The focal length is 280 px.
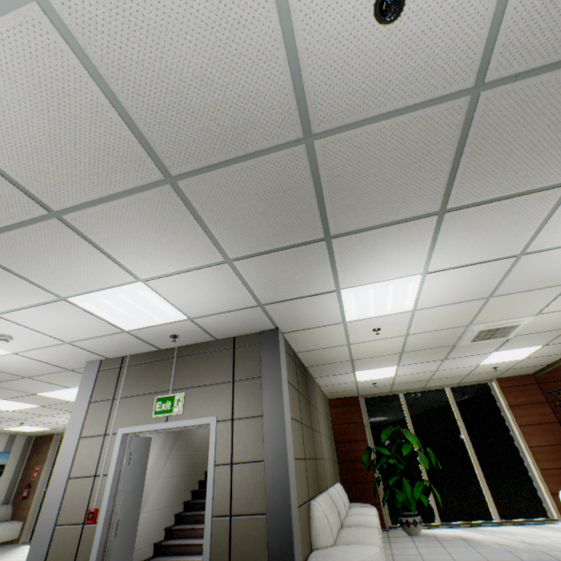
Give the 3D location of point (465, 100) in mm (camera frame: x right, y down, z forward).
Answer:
(1108, -1081, 1696)

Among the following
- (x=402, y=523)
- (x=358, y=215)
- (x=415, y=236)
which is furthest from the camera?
(x=402, y=523)

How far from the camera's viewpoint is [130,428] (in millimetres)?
4066

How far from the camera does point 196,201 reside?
2190 millimetres

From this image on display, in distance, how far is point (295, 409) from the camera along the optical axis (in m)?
4.38

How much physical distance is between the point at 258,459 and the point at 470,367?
20.7ft

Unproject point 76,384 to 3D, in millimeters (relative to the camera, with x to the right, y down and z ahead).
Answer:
(-4319, 2209, 5988)

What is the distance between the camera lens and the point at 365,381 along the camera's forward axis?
24.9 ft

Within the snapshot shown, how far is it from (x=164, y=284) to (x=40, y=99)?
186 cm

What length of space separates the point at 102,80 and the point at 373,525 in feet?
21.7

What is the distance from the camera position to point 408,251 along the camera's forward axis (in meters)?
2.91

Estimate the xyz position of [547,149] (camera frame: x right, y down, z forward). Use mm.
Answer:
(1908, -934, 2020)

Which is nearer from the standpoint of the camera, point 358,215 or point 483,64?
point 483,64

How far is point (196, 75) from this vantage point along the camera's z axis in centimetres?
150

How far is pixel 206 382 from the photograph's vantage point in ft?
13.6

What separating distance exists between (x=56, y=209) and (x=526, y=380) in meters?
11.3

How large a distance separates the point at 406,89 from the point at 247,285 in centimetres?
229

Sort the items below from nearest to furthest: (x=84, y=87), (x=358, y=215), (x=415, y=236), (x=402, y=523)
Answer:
1. (x=84, y=87)
2. (x=358, y=215)
3. (x=415, y=236)
4. (x=402, y=523)

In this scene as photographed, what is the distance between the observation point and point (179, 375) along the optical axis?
4328 millimetres

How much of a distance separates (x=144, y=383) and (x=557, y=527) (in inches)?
360

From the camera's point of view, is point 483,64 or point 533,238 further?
point 533,238

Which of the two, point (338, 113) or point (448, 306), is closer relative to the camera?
point (338, 113)

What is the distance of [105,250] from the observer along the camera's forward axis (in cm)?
258
